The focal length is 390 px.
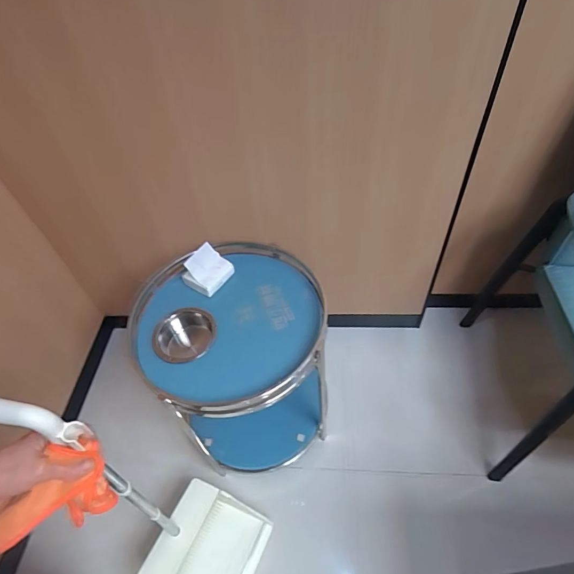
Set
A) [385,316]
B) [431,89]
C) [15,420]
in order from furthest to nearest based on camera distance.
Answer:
[385,316], [431,89], [15,420]

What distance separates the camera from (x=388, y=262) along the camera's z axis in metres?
1.192

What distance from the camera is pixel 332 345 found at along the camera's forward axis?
4.784 feet

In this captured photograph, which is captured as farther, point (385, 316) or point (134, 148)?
point (385, 316)

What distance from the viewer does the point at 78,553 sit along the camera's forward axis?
3.375 feet

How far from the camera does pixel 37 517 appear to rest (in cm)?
45.3

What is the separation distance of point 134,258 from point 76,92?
56.3cm

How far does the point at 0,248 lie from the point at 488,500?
4.907 feet

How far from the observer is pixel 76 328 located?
4.350ft

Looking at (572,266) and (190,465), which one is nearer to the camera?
(572,266)

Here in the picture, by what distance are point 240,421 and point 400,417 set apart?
0.535m

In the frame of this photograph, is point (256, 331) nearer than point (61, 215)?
Yes

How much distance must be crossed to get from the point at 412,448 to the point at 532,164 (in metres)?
0.914

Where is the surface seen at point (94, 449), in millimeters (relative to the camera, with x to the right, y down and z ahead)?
(-232, 196, 465)

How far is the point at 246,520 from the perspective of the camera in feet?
3.349

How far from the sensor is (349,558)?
1.049 m

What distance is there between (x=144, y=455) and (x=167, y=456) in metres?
0.077

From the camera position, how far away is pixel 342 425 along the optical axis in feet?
4.152

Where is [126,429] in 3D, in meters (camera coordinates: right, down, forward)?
(-0.534, 0.474, 1.283)

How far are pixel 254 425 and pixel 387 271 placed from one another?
63.4 centimetres

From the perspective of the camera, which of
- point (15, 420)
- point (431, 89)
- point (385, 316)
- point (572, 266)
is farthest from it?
point (385, 316)

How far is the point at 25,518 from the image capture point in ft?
1.459

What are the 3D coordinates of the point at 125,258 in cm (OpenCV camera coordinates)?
(-55.8, -9.7, 134.1)
